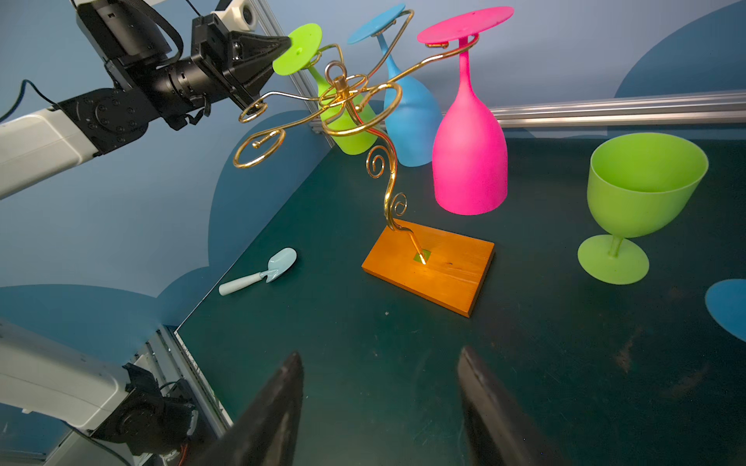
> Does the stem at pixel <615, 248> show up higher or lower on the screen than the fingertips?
higher
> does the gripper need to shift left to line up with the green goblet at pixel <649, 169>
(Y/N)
N
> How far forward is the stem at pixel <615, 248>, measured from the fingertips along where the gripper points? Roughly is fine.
23 centimetres
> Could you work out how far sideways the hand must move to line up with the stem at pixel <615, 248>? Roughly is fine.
32 centimetres right
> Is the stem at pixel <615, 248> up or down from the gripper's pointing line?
down
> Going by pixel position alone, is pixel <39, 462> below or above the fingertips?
below
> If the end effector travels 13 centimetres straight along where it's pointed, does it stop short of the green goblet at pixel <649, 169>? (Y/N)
Y
